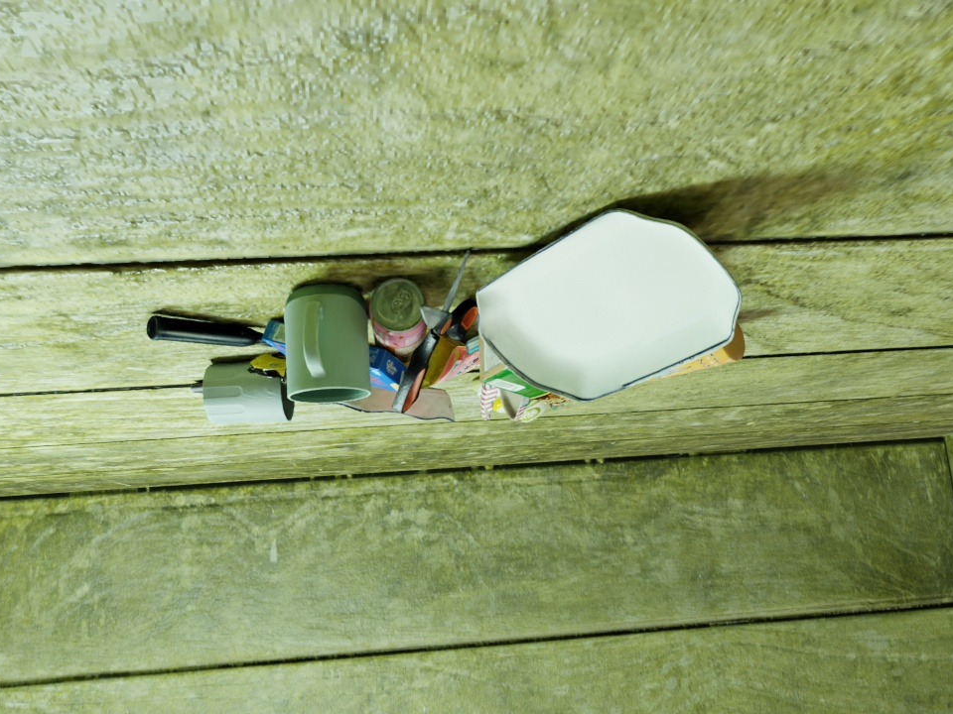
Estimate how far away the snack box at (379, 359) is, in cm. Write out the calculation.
Edges: (265, 327), (402, 375)
True span ≈ 15.9 cm
Apparent span = √((402 - 265)² + (375 - 327)²) = 145 px
Focal length ≈ 910 px
Depth = focal length × true span / apparent span = 910 × 15.9 / 145 = 99.8 cm
